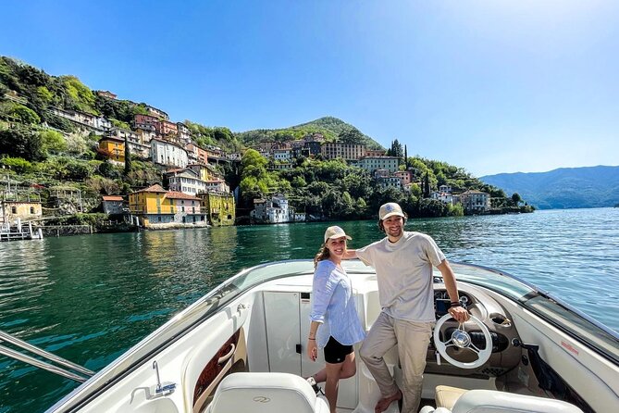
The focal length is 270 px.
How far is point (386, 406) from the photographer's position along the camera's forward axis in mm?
2486

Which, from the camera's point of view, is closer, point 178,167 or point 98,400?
point 98,400

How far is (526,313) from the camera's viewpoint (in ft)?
8.13

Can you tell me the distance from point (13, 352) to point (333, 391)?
2089 millimetres

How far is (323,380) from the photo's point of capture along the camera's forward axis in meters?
2.46

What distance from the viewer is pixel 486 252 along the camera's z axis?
1866 centimetres

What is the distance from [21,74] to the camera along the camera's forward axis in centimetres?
7288

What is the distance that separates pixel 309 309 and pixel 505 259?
56.0 feet

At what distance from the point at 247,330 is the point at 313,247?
22.0m

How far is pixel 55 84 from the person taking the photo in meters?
79.1

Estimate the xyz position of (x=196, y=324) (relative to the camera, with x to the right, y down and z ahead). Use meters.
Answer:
(-0.93, 0.97, 2.24)

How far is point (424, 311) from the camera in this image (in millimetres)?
2193

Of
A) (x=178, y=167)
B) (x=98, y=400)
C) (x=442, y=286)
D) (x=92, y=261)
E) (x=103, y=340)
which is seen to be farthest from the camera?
(x=178, y=167)

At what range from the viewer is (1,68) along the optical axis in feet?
221

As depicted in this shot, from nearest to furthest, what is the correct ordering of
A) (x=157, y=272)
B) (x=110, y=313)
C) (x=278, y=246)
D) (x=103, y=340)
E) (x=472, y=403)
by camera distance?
(x=472, y=403)
(x=103, y=340)
(x=110, y=313)
(x=157, y=272)
(x=278, y=246)

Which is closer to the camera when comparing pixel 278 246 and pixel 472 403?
pixel 472 403

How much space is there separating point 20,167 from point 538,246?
248ft

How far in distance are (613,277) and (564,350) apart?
13065 millimetres

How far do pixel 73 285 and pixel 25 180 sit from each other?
5252cm

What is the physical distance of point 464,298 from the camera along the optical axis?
3.06 metres

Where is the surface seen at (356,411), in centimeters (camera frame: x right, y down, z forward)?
(46, 201, 266)

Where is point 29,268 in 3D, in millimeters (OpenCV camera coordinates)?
(-16730, 3672, 16188)

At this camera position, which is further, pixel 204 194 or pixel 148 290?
pixel 204 194
